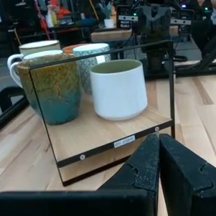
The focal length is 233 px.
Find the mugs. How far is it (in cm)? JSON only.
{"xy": [118, 88], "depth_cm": 38.9}
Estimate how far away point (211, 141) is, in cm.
40.4
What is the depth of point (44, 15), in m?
4.361
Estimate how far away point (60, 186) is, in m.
0.339
